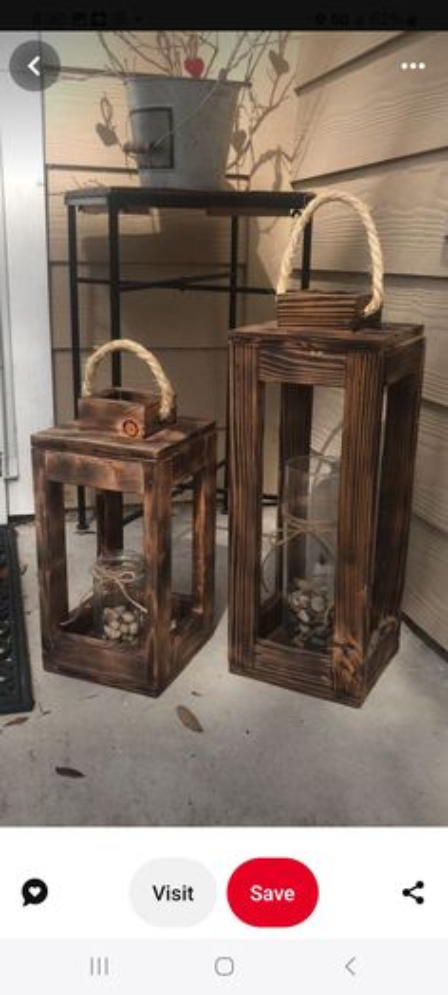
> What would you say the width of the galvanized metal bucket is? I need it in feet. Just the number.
0.7
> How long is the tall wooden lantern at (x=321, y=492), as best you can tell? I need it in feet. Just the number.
2.8
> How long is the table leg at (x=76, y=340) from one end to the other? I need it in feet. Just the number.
2.3
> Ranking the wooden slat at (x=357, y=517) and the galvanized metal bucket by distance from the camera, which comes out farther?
galvanized metal bucket
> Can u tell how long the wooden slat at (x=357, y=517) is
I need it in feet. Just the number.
1.8
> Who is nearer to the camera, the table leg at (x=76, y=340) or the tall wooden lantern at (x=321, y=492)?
tall wooden lantern
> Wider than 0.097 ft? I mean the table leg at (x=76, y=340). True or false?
false
